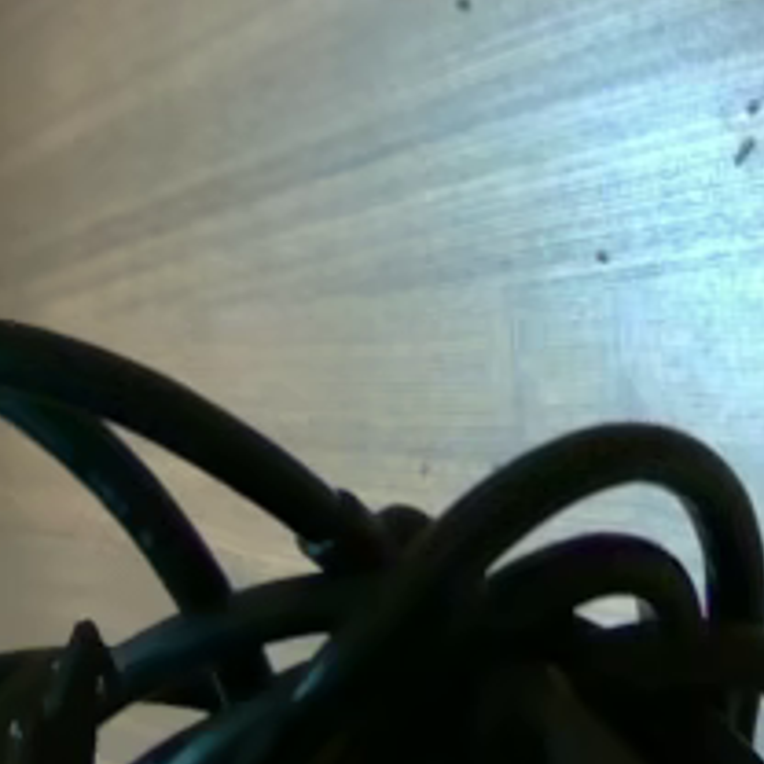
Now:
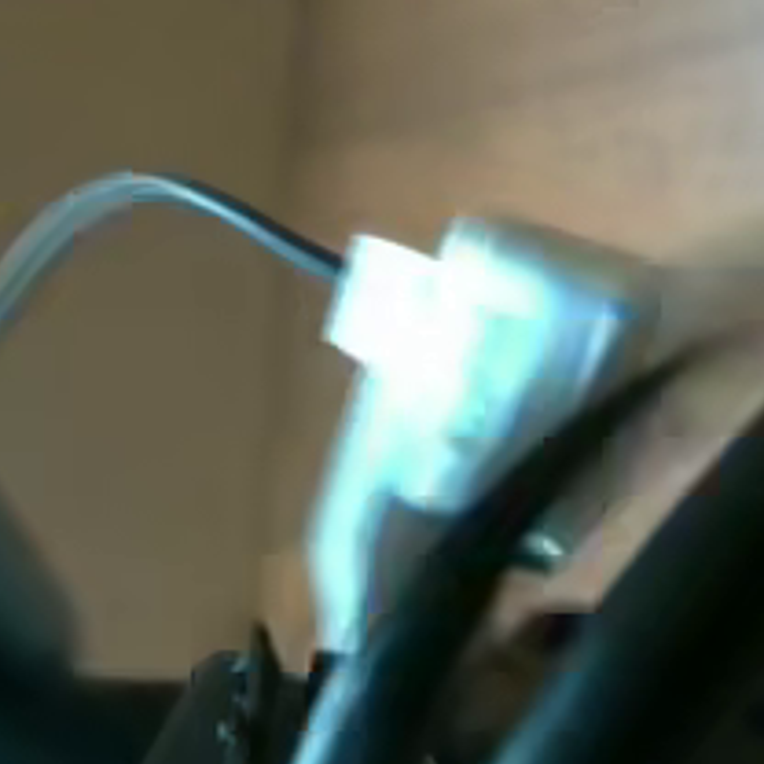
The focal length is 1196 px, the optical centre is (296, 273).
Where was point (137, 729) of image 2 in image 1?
moved
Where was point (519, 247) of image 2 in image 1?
moved
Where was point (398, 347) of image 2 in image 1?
moved
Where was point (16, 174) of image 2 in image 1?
out of view
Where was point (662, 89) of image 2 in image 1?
[192, 244]
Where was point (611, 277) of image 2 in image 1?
moved
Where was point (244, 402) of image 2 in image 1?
out of view
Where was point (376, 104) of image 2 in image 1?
out of view
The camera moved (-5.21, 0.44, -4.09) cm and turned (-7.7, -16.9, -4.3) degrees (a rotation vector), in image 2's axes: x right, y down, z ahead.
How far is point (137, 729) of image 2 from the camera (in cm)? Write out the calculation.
Same point in image 1: it moved, so can't triangulate
Estimated depth: about 18.4 cm
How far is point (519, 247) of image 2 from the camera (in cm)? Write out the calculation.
Same point in image 1: it moved, so can't triangulate
Estimated depth: about 15.3 cm
